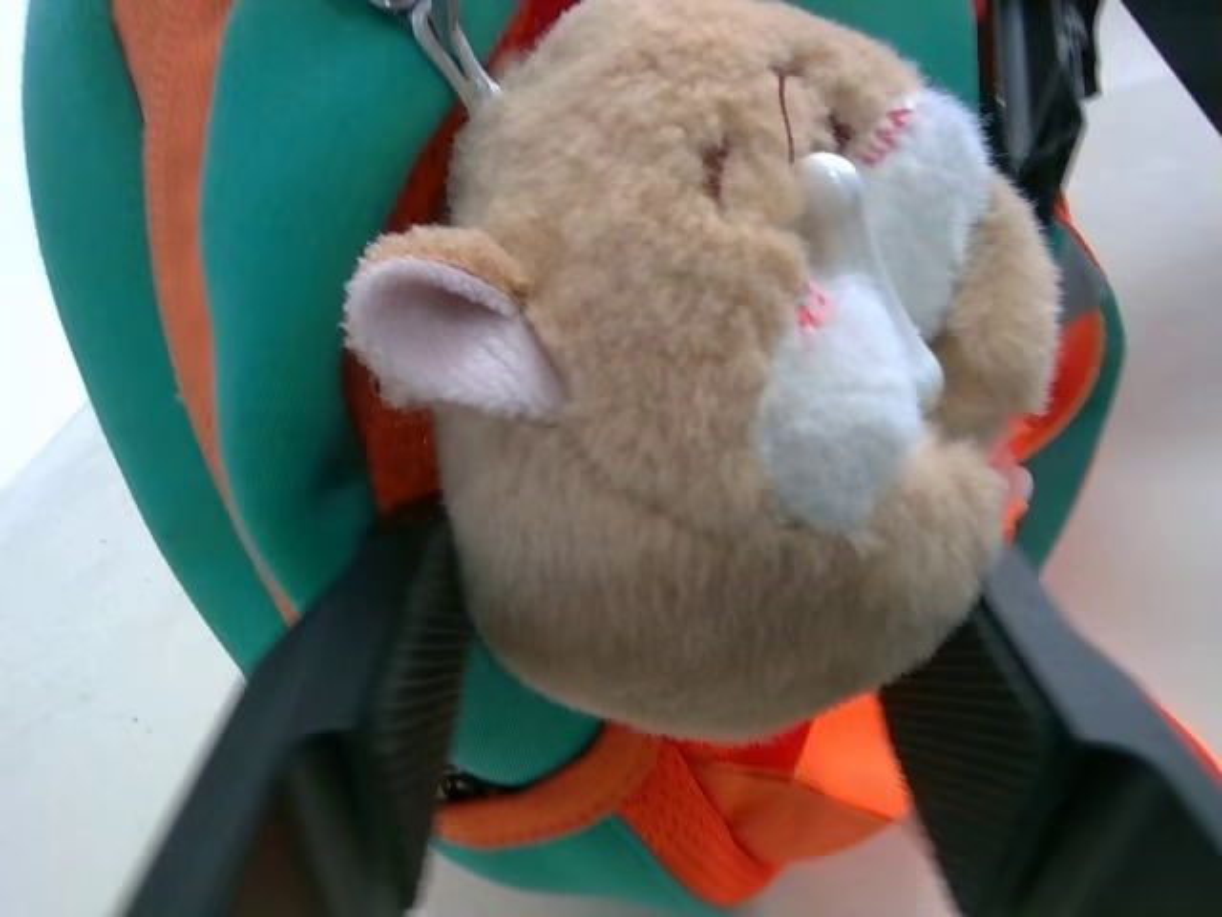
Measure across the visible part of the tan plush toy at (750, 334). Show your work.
Actual size: about 6.8 cm
Edge pixels: (444, 475), (1028, 208)
Apparent size = sqrt((1028 - 444)^2 + (475 - 208)^2) = 642 px
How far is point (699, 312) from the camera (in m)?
0.065
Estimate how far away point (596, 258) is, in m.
0.069
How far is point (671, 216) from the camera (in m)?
0.068
